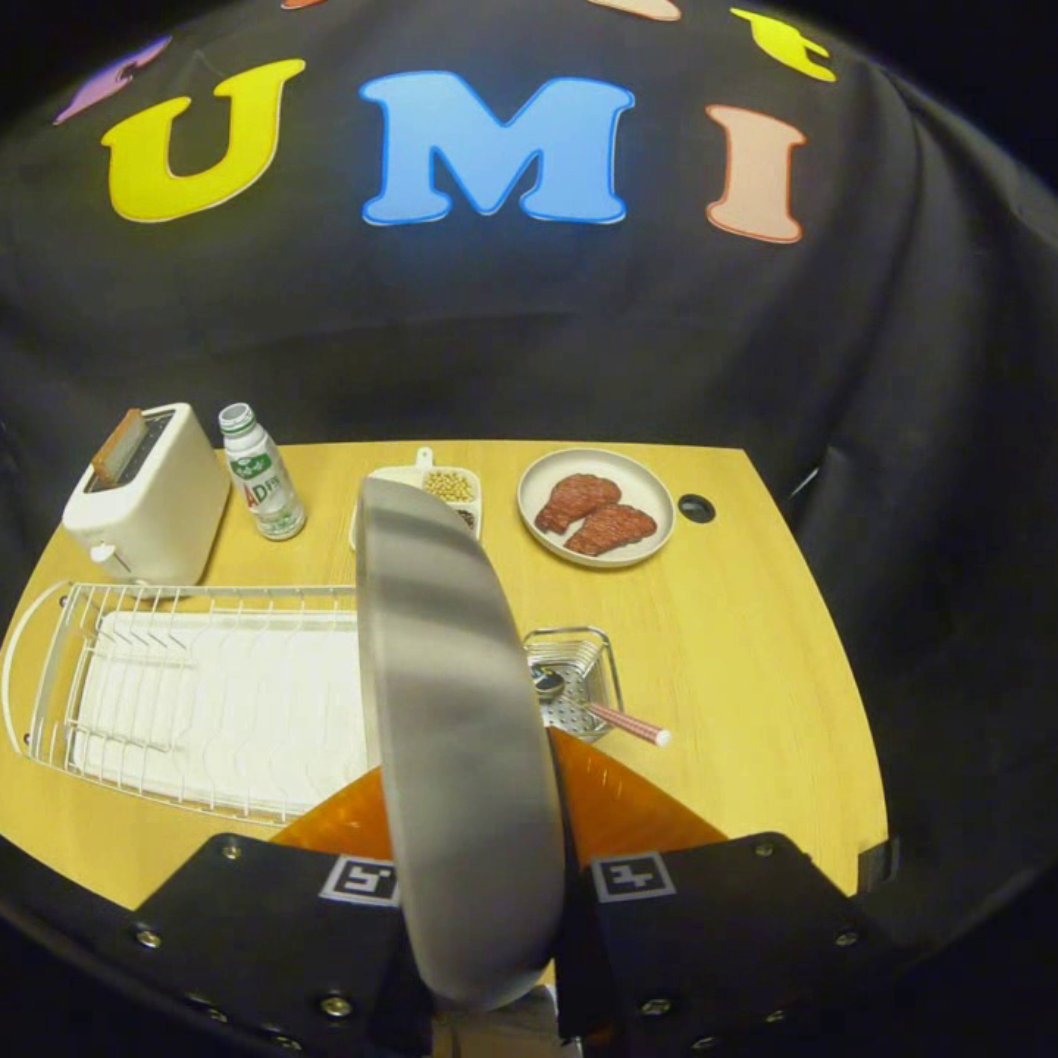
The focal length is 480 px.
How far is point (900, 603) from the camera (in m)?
0.706
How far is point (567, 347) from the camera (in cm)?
66.1
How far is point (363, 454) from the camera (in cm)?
68.3
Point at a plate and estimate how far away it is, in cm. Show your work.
Location: (573, 460)
Endpoints: (519, 508), (675, 508)
Apparent span = 675 - 519 = 156 px
Actual span ≈ 20.5 cm
Depth = focal length * actual span / apparent span = 480 * 20.5 / 156 = 63.1 cm
